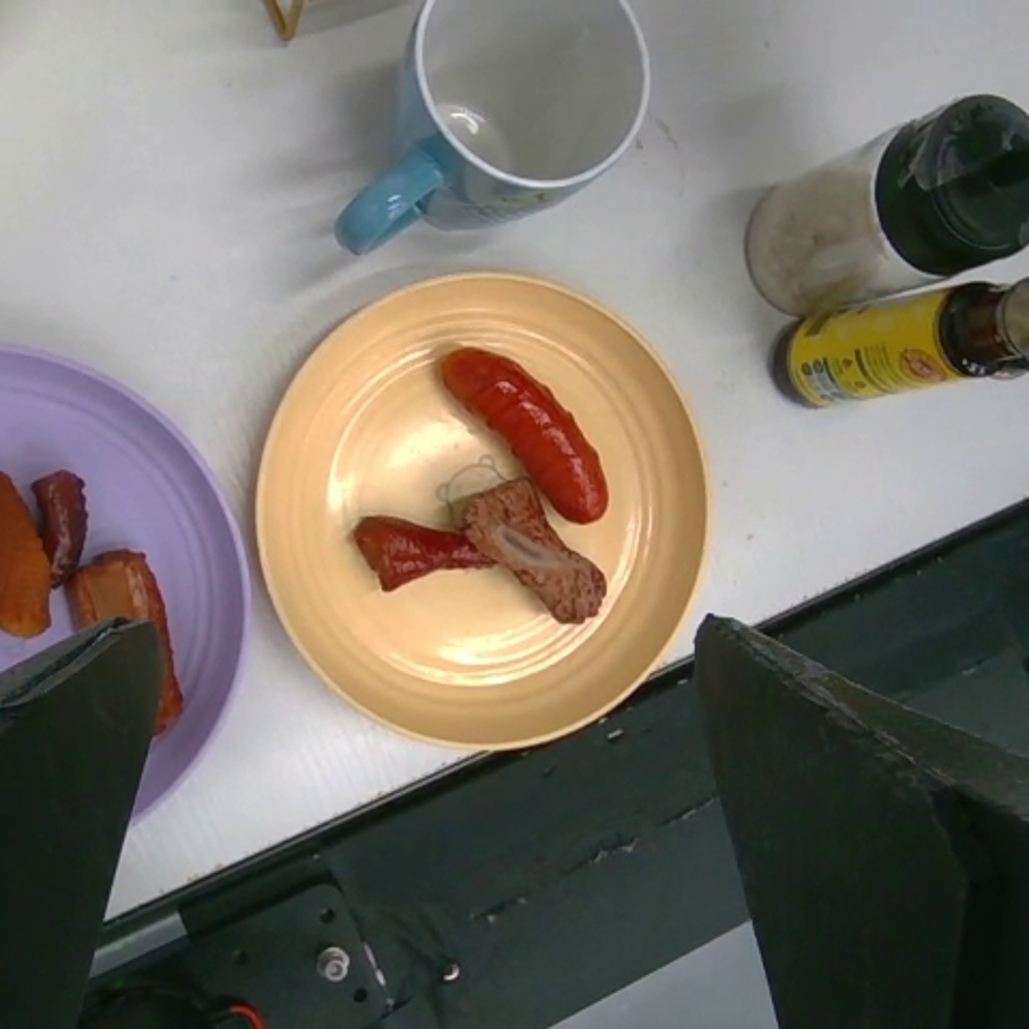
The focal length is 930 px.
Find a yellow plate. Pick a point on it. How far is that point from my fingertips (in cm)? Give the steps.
Where the fingertips would meet: pixel (423, 639), depth ≈ 14.9 cm
Yellow plate: pixel (449, 654), depth ≈ 40.3 cm
Ahead = object depth − fingertip depth = 40.3 − 14.9 = 25.4 cm
Right of the fingertips ≈ 0.8 cm
Down from the fingertips ≈ 3.8 cm
Total distance = √(ahead² + right² + down²) = √(25.4² + 0.8² + 3.8²) = 25.7 cm
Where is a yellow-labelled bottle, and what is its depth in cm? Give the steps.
Position in the image: (978, 331)
Edge pixels: (945, 290), (960, 381)
Size in the image = √((960 − 945)² + (381 − 290)²) = 92 px
Physical size ≈ 3.5 cm
Depth = focal length × physical size / size in the image = 930 × 3.5 / 92 = 35.4 cm
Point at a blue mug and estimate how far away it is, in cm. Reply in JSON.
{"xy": [524, 69], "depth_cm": 36.1}
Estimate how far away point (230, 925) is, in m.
0.392
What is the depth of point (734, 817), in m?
0.131
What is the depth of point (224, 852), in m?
0.392
